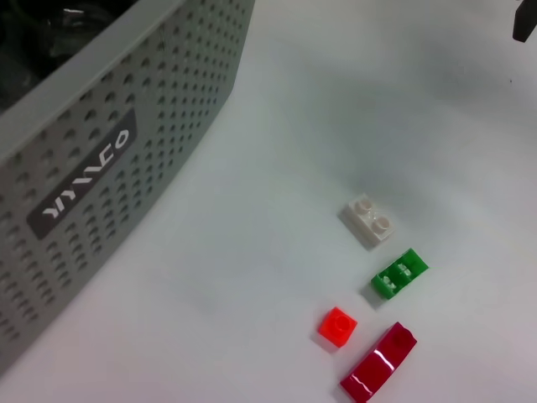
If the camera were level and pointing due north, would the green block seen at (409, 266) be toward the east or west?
east
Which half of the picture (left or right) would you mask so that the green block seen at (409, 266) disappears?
right
